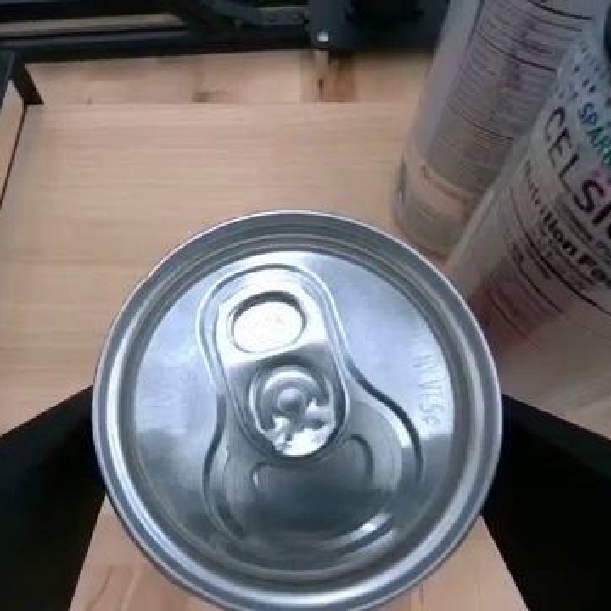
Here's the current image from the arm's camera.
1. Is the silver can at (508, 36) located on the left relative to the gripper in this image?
nope
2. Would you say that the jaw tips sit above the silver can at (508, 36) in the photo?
nope
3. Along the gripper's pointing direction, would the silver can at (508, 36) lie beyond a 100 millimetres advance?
nope
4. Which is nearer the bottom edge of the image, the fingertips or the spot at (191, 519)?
the spot at (191, 519)
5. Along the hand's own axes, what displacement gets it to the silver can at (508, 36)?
right: 58 millimetres, up: 72 millimetres, forward: 58 millimetres
